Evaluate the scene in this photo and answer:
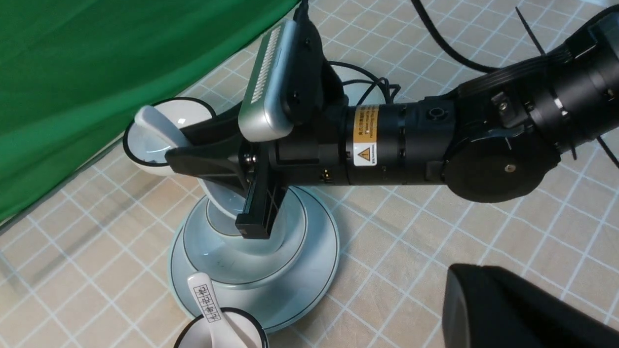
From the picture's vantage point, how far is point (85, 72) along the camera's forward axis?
55.6 cm

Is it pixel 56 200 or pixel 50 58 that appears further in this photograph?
pixel 56 200

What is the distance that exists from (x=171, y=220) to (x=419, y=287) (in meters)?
0.289

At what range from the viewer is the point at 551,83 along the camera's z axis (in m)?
0.248

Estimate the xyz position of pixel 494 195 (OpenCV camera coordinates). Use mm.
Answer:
(118, 14, 285)

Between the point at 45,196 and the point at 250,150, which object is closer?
the point at 250,150

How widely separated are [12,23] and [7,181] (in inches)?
7.18

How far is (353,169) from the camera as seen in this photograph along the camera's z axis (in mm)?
298

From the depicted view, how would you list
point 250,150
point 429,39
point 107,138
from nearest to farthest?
1. point 250,150
2. point 107,138
3. point 429,39

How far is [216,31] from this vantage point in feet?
2.228

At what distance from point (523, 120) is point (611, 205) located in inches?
12.19

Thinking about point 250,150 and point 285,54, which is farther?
point 250,150

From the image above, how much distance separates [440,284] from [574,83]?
258 mm

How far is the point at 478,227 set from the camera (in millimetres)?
479

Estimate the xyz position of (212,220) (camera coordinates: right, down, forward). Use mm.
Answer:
(-90, 43, 411)

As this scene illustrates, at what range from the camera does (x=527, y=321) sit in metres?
0.088

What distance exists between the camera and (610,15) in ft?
0.769

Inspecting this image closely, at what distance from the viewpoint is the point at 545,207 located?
486mm

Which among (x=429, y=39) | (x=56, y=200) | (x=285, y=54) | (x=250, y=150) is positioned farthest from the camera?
(x=429, y=39)

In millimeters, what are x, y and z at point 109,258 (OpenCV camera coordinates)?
(-223, 95, 500)

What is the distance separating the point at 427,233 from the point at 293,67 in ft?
0.941

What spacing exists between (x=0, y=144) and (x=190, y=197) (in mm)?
220

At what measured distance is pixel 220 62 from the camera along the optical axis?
0.696m
